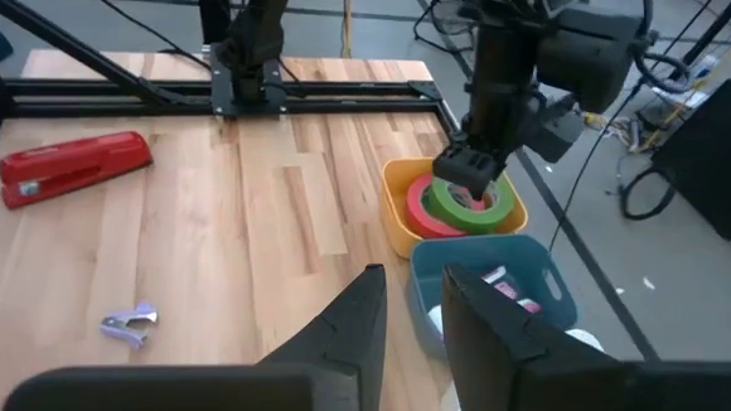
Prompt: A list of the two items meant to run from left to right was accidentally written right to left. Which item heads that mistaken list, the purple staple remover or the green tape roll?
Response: the green tape roll

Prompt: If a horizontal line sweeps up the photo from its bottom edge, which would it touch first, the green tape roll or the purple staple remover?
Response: the purple staple remover

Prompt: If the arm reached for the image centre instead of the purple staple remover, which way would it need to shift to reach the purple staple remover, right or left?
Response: left

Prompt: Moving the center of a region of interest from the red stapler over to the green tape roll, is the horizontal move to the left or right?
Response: right

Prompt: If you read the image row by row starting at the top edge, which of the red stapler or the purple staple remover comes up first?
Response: the red stapler

